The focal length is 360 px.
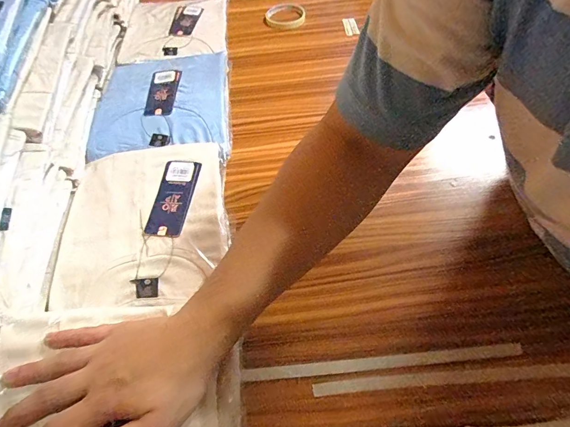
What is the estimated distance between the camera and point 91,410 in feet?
0.909

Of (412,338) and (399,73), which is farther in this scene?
(412,338)

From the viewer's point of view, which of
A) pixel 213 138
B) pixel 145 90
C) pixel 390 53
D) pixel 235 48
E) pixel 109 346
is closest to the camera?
pixel 390 53

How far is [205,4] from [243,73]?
25.7 cm

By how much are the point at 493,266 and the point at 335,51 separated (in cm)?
49.1

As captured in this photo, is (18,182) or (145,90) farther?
(145,90)

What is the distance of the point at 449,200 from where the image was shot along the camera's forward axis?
0.525m

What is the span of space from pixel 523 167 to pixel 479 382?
23.2cm

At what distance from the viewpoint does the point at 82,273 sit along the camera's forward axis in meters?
0.414

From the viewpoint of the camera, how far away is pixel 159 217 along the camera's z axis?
45.2 cm

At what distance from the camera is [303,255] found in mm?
330

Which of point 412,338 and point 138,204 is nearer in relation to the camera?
point 412,338

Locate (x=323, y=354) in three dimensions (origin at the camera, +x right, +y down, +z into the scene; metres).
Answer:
(0.041, 0.156, 0.408)

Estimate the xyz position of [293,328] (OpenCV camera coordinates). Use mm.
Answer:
(9, 133, 424)

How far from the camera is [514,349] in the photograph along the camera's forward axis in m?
0.407

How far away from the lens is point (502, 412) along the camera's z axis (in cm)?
37.5

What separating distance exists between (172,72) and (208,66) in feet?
0.206

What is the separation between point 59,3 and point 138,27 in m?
0.246

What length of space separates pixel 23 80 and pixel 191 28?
1.340ft

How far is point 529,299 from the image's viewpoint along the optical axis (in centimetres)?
44.2

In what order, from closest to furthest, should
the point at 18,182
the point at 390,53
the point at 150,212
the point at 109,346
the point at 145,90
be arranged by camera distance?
1. the point at 390,53
2. the point at 109,346
3. the point at 18,182
4. the point at 150,212
5. the point at 145,90

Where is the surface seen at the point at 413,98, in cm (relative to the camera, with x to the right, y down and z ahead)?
(9.3, -8.5, 27.5)

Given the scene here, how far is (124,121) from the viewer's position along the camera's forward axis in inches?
21.76
